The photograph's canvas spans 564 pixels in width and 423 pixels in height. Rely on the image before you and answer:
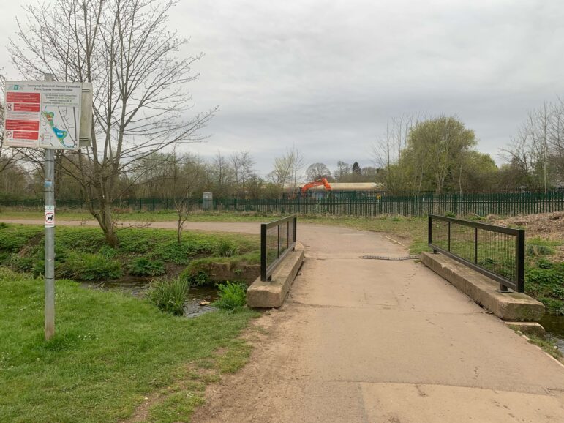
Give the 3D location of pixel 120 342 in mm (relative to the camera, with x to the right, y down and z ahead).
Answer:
(-1867, 1516, 4742)

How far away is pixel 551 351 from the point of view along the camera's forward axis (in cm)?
469

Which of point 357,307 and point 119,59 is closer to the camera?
point 357,307

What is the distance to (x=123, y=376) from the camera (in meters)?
3.75

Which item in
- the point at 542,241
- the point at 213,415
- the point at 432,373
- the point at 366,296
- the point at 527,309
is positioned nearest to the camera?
the point at 213,415

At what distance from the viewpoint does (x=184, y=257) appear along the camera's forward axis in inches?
540

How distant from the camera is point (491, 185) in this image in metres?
42.8

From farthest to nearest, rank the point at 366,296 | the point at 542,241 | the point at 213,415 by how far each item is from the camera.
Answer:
1. the point at 542,241
2. the point at 366,296
3. the point at 213,415

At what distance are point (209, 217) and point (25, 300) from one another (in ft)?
72.4

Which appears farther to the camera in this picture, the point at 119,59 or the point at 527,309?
the point at 119,59

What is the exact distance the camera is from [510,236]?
6.18 metres

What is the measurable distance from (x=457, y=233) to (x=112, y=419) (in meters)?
7.63

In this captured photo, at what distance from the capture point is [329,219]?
26016 millimetres

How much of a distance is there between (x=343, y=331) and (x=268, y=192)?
1344 inches

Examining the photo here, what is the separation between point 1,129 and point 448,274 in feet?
47.6

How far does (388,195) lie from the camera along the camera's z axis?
32188 mm

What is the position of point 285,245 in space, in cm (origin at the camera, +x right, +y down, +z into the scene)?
(8, 76, 915)

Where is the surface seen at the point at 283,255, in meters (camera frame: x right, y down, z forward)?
(0.03, 0.91, 8.61)

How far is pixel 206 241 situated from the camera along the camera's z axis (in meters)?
14.5

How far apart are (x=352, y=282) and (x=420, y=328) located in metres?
2.85

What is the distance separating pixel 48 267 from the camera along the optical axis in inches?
172

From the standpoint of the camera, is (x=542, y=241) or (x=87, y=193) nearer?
(x=542, y=241)

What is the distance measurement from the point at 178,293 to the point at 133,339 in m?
2.93
